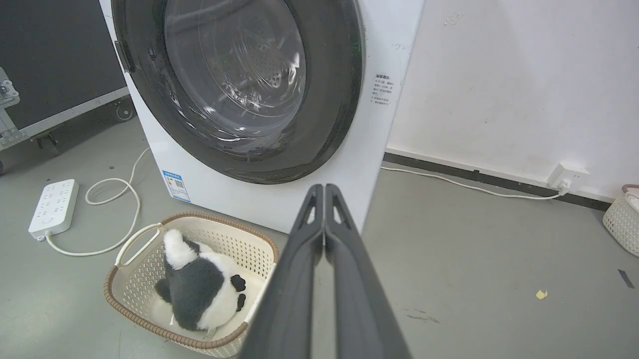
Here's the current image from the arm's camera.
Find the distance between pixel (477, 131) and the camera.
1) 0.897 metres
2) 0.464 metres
1) 0.897 metres
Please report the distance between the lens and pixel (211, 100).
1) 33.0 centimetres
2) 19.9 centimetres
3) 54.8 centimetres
3) 54.8 centimetres
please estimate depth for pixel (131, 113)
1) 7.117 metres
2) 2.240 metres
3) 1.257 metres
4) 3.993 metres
3) 1.257 metres
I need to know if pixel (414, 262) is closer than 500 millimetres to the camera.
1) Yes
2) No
2) No
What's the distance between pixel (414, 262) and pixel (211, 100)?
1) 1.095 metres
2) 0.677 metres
2) 0.677 metres
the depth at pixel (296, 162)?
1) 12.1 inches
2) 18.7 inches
2) 18.7 inches
